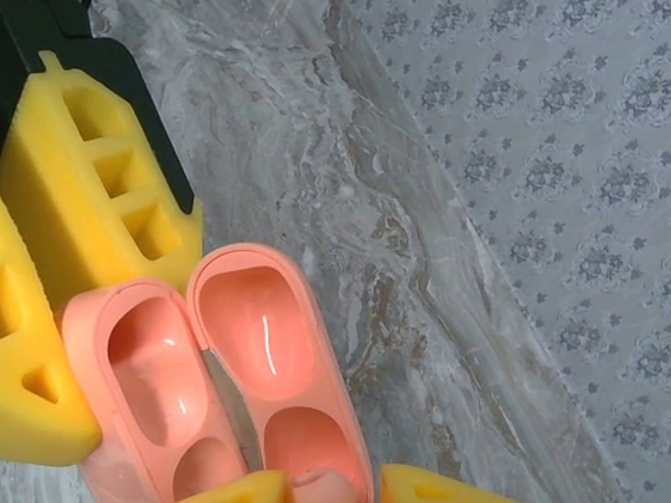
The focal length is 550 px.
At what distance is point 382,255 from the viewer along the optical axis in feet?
1.878

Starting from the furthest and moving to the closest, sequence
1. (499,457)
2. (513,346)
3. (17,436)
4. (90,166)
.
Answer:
(513,346) > (499,457) > (90,166) > (17,436)

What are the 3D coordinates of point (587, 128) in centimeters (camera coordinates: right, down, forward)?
(26.1, -12.7, 57.7)

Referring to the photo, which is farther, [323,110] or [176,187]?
[323,110]

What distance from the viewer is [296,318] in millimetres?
102

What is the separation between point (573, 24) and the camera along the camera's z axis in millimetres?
572

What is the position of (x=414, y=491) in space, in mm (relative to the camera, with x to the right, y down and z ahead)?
(12, 35, 79)

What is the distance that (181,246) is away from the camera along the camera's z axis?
11.5 cm

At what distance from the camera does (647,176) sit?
1.767 feet

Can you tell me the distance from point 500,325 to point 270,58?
40.0cm

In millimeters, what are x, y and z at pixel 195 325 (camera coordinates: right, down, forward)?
(-25, 13, 96)

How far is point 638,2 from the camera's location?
0.524 meters

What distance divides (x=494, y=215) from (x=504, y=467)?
0.300 meters

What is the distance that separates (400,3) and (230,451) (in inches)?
29.20

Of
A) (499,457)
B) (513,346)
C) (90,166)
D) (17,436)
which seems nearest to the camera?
(17,436)

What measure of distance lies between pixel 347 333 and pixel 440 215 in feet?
0.733

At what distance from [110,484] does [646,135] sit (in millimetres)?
577

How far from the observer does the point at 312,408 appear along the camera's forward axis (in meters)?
0.100

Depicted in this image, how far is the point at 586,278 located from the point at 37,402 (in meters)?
0.609

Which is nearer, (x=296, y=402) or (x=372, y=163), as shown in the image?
(x=296, y=402)

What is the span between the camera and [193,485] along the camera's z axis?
92mm

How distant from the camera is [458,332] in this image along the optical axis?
571 mm
